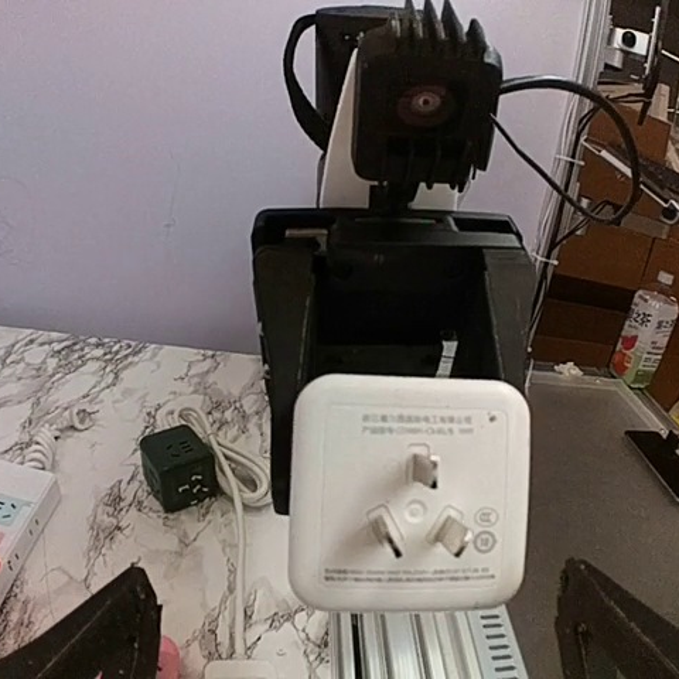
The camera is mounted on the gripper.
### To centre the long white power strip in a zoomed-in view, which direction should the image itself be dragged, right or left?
right

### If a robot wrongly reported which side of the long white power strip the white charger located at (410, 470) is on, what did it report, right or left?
left

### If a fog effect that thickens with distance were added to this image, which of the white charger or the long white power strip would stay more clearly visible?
the white charger

